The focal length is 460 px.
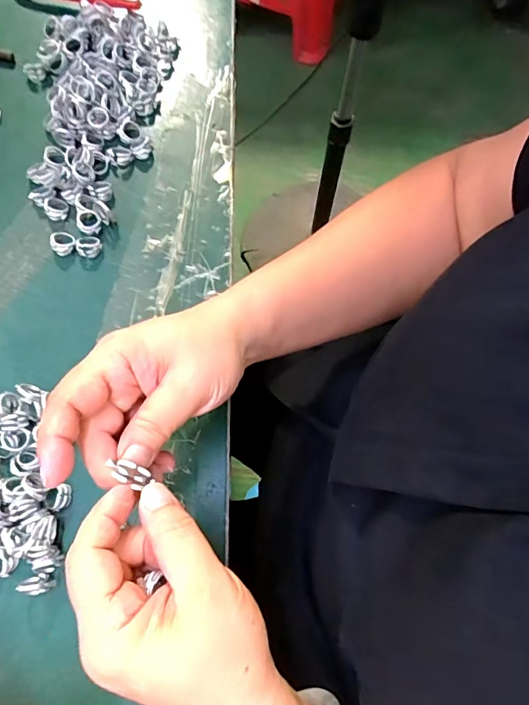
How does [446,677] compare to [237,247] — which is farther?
[237,247]

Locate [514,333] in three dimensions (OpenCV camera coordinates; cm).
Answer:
(10.2, -0.7, 19.2)

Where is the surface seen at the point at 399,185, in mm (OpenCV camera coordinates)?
(92, -112, 328)

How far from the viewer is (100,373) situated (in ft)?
0.711

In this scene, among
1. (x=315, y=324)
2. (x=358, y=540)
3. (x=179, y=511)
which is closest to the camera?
(x=179, y=511)

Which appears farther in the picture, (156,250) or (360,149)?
(360,149)

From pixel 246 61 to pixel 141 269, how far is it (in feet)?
4.437

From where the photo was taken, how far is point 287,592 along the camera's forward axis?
307 mm

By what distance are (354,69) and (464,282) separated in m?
1.431

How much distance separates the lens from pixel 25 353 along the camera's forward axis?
31.7 centimetres

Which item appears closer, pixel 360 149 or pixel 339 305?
pixel 339 305

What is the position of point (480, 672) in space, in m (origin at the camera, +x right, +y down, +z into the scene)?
(0.072, 0.107, 0.146)

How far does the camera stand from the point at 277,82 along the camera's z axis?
4.911ft

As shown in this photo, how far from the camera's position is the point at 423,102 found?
141.1 cm

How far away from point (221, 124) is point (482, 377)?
0.309 meters

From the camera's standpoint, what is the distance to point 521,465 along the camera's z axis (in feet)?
0.576

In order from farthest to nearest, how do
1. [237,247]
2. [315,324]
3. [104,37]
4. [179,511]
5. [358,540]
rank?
[237,247] → [104,37] → [315,324] → [358,540] → [179,511]

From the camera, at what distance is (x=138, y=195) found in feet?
1.216

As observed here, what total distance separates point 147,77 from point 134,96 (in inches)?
0.91

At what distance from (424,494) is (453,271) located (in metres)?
0.117

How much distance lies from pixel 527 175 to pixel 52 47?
394 millimetres

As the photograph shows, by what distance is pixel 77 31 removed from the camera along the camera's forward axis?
41.3 cm

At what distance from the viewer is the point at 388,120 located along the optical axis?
1376 millimetres
